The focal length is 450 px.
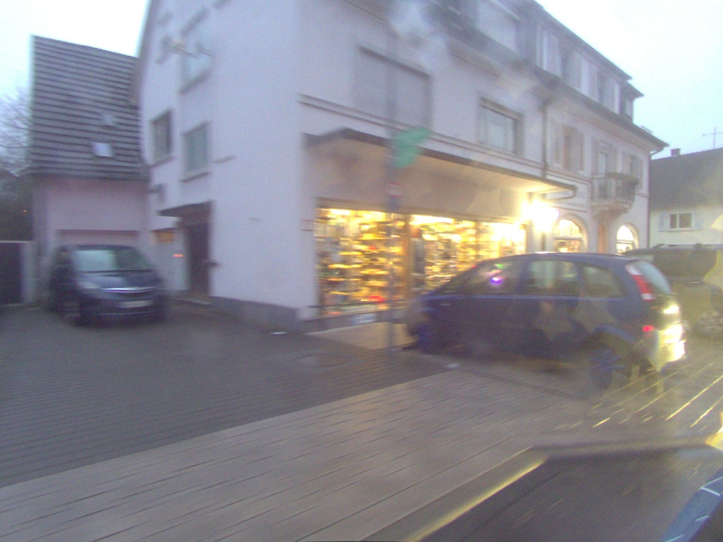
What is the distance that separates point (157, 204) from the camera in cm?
1465

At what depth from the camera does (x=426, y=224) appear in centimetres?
1189

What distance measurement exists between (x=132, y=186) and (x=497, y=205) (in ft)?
39.7

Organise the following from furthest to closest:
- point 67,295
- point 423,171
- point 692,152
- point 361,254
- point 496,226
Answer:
1. point 692,152
2. point 496,226
3. point 361,254
4. point 423,171
5. point 67,295

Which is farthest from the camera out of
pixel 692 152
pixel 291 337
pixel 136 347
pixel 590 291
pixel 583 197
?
pixel 692 152

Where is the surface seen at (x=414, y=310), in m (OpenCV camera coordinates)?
(0.88, 0.63, 7.42)

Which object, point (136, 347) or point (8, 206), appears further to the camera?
point (8, 206)

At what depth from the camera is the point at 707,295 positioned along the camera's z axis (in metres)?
9.26

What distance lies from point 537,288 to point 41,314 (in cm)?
1079

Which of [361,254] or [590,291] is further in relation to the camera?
[361,254]

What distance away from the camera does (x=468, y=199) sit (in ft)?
40.9

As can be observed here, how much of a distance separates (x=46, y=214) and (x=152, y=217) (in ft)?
9.88

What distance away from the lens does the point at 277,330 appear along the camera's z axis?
866 cm

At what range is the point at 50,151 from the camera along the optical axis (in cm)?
1391

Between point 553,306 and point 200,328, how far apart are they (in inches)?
249

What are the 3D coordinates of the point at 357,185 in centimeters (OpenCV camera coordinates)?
(-8, -176, 965)

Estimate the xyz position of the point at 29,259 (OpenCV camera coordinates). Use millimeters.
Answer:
(-10104, -349, 13514)

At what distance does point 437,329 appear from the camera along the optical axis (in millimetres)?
7102

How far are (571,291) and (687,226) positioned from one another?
36353 millimetres

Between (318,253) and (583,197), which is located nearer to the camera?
(318,253)

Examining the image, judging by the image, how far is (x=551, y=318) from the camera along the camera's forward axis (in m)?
5.85

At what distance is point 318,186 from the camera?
897cm

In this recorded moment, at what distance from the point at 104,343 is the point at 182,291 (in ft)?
19.7
